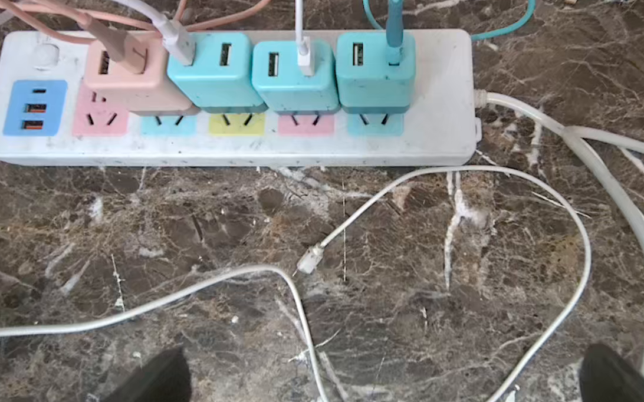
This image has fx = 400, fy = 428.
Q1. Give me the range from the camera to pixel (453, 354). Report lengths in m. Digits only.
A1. 0.242

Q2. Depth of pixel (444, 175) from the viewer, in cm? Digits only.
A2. 25.2

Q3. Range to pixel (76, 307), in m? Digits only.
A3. 0.285

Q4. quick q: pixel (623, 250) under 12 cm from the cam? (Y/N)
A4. N

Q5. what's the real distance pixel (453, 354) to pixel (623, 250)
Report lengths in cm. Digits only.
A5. 12.3

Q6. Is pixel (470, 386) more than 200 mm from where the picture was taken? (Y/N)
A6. Y

